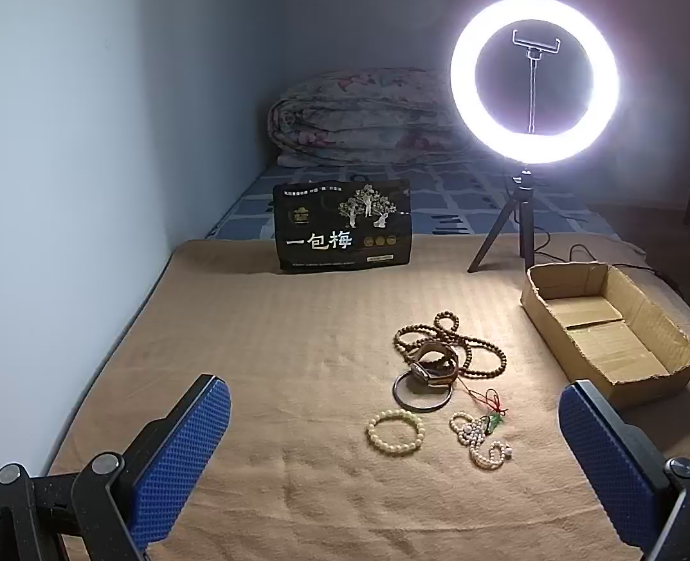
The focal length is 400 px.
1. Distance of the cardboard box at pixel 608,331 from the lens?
48.8 cm.
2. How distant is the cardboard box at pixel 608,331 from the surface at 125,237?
77.2 cm.
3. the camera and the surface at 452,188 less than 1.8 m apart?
Yep.
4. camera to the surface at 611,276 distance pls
53.9 cm.
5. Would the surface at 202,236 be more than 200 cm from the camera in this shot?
Nope.
